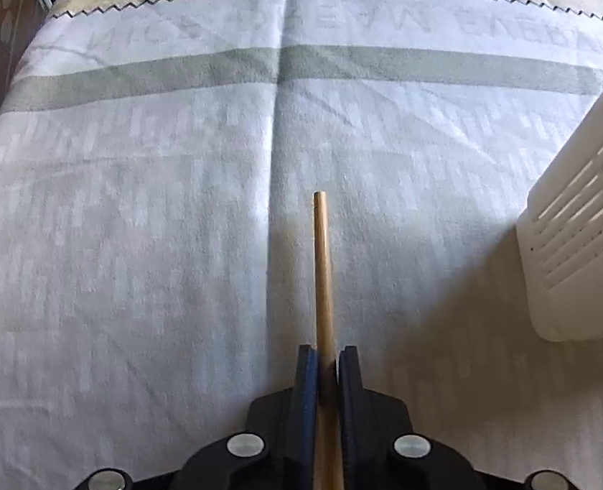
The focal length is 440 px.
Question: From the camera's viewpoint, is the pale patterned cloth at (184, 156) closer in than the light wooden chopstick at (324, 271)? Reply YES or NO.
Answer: NO.

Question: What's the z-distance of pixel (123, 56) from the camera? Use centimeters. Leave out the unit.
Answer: 18.8

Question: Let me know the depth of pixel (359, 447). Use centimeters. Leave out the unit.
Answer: 8.0

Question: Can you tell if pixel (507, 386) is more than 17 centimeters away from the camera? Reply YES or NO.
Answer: NO.

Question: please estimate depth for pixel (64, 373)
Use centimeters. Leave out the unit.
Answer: 13.2

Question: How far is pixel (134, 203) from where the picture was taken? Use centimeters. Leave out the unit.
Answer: 15.6

